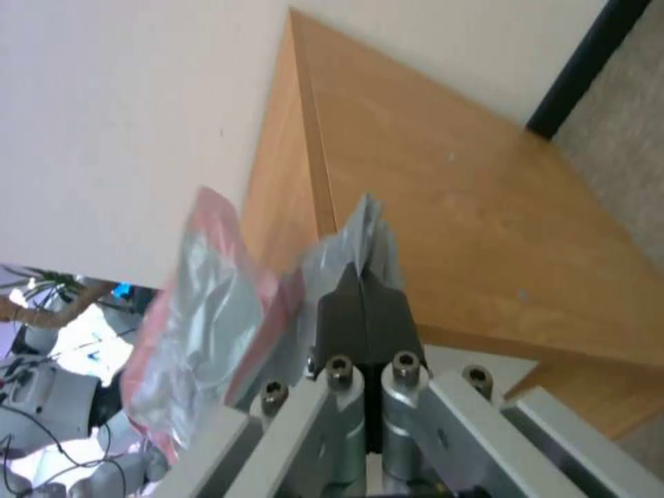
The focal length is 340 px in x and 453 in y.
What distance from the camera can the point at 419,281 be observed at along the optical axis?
222 mm

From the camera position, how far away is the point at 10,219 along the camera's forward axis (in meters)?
0.49

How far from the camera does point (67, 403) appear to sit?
4.516 ft

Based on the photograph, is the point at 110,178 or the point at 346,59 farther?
the point at 110,178

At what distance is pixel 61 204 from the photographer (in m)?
0.49

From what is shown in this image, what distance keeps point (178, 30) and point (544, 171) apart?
495mm

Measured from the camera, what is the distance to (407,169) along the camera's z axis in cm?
30.3

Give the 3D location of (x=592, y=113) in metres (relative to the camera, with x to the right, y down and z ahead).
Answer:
(0.388, -0.151, 0.497)

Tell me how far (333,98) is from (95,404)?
1.61 metres

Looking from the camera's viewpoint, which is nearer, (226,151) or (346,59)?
(346,59)

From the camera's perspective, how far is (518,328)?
23.7cm

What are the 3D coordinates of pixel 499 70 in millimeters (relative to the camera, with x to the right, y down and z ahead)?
(258, -206, 516)

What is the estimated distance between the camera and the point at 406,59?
1.570ft

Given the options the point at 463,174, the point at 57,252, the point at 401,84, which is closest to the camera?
the point at 463,174

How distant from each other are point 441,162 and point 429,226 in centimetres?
9.9

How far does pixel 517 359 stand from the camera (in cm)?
23.5

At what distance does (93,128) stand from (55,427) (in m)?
1.40

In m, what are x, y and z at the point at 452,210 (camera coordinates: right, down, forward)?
(0.105, -0.025, 0.296)

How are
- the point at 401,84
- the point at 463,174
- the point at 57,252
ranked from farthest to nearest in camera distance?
the point at 57,252 → the point at 401,84 → the point at 463,174

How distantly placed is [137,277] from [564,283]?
0.63 metres

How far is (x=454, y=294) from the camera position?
0.23m

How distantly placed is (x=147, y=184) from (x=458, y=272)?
0.46m

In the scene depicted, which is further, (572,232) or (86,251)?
(86,251)
